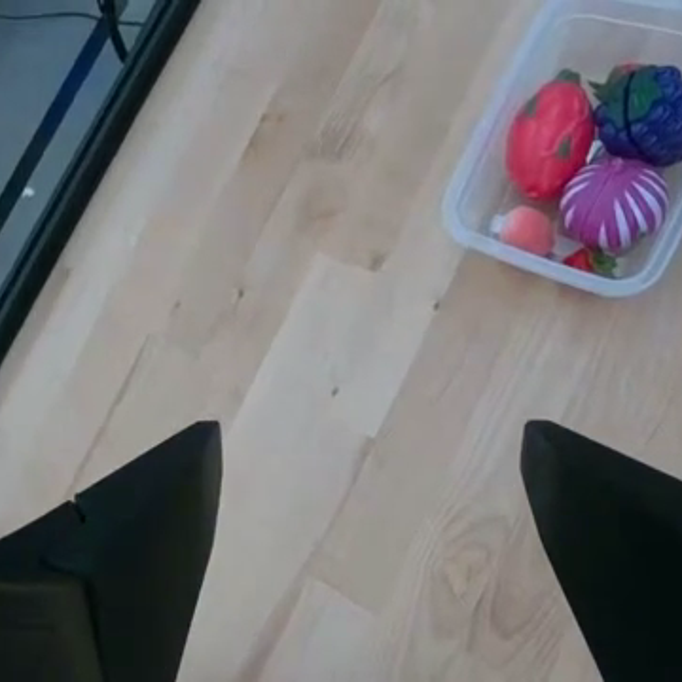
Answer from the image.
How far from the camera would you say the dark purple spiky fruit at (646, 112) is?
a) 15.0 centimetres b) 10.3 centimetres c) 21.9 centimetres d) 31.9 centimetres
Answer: d
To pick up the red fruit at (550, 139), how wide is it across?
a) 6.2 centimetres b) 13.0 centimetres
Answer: a
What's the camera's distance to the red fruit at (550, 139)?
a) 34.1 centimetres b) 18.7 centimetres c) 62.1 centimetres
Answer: a
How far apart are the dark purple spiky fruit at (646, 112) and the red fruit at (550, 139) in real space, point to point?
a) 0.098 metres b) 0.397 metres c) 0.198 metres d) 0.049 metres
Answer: d
